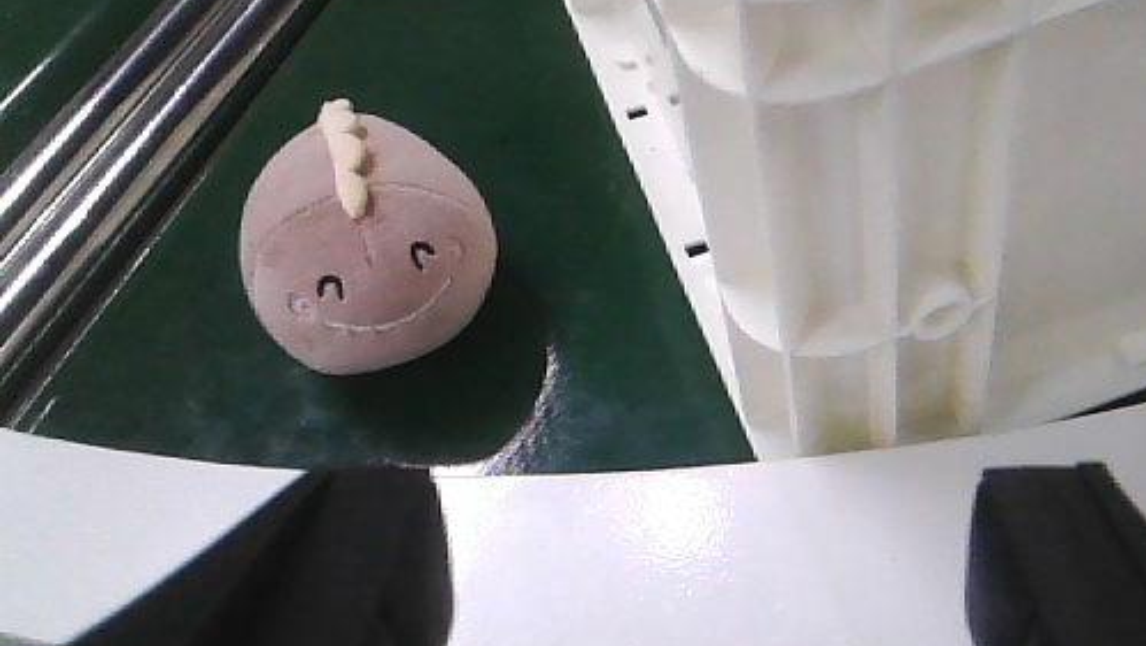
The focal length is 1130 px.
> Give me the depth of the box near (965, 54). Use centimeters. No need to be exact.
23 centimeters.
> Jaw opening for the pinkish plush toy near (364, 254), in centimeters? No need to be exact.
Probably around 8 centimeters.
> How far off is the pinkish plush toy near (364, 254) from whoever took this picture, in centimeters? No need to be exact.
Roughly 36 centimeters from the viewpoint.
